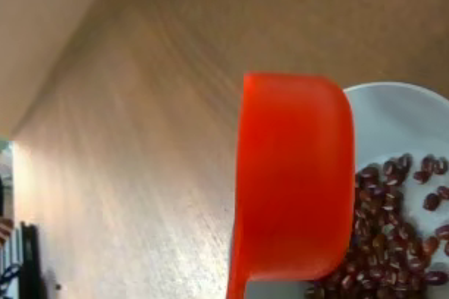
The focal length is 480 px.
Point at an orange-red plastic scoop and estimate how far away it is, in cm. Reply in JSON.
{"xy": [297, 131], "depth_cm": 10.1}
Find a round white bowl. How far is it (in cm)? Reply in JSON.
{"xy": [408, 120], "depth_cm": 20.0}
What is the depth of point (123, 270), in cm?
45.2
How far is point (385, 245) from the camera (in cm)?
21.0
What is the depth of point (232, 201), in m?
0.374
